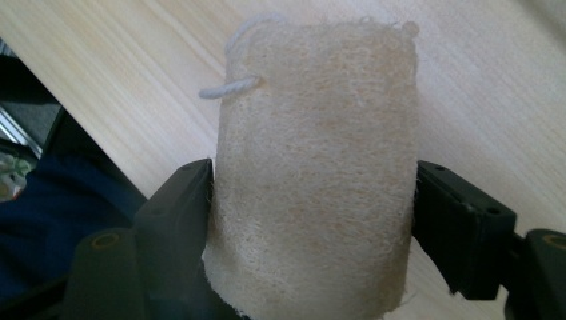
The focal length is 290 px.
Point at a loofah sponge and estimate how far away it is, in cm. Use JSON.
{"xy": [314, 174], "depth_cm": 6.0}
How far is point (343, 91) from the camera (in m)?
0.058
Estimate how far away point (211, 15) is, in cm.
13.2
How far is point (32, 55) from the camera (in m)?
0.167
